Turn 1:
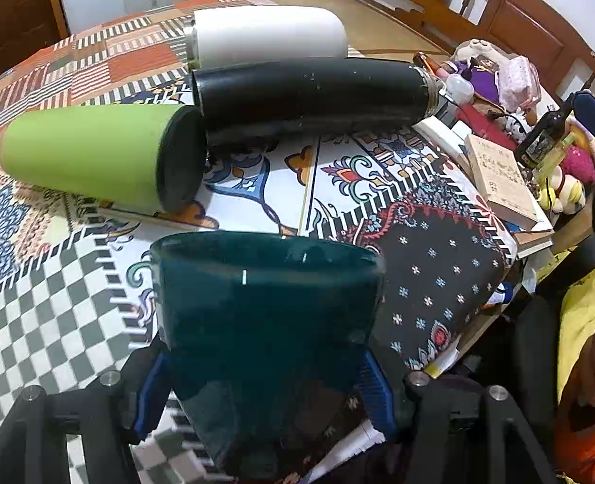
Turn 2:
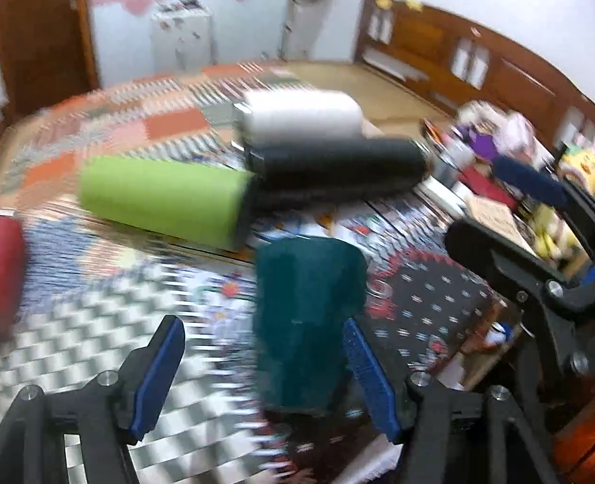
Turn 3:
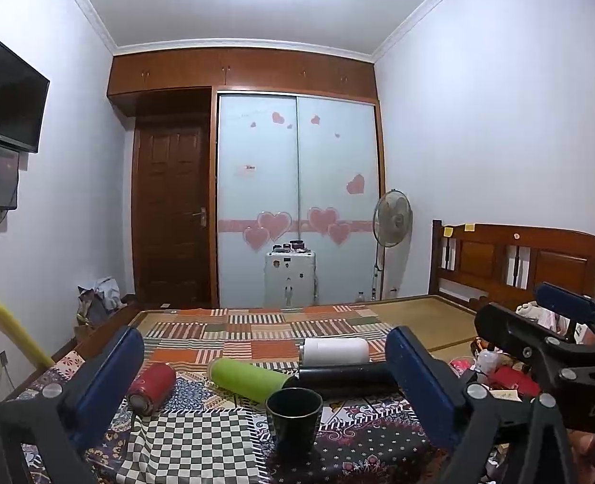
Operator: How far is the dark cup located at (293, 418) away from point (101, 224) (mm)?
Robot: 2521
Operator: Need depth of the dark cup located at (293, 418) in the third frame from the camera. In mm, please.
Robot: 299
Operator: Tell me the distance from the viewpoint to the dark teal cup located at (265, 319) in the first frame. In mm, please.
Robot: 68
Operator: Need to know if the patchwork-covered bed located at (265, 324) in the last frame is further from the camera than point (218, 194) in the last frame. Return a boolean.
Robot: false
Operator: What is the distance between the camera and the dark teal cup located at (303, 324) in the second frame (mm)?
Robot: 134
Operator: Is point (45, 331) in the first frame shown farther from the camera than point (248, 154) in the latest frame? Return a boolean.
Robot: false
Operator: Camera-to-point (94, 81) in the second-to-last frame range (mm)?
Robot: 1414
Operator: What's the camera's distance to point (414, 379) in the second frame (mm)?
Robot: 77
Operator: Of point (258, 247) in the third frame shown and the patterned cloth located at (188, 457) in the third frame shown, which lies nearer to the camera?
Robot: patterned cloth located at (188, 457) in the third frame shown
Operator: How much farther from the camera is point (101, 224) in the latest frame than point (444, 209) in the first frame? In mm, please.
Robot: 1921
